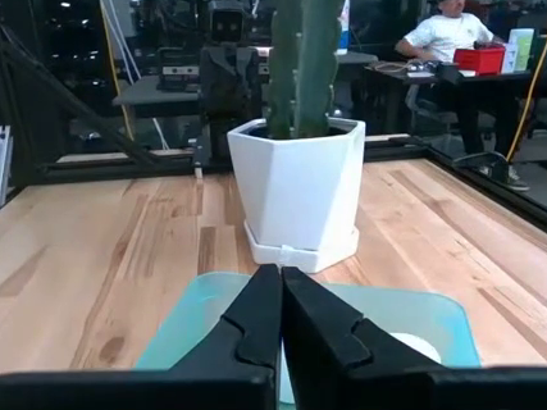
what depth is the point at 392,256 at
457 millimeters
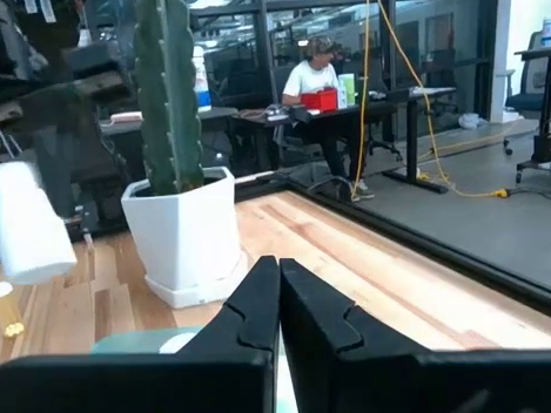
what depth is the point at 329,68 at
2633 millimeters
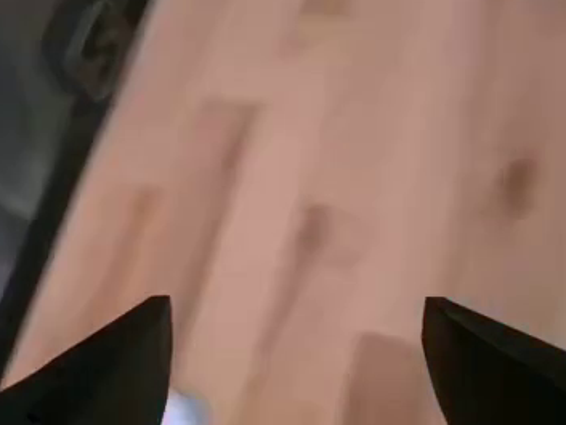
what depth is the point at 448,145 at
296 millimeters
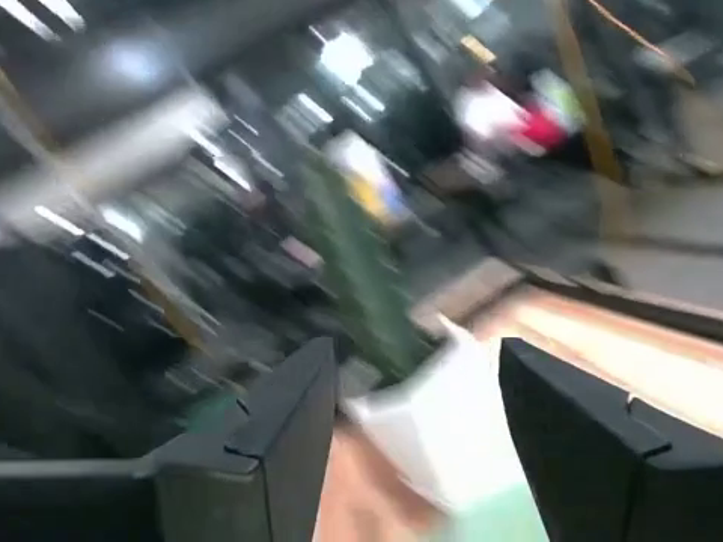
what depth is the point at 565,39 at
3085 millimeters
